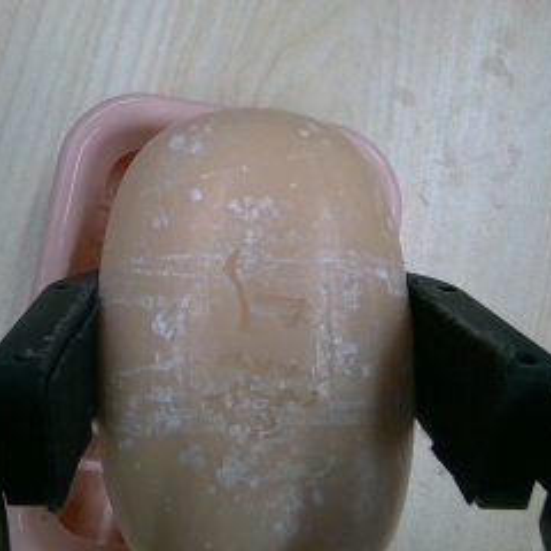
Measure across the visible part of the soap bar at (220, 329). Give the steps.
Physical span ≈ 5.1 cm
Endpoints: (99, 329), (409, 329)
Span in pixels = 409 − 99 = 310 px
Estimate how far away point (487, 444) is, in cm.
6.9
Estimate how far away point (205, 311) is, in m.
0.075
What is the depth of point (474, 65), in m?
0.157
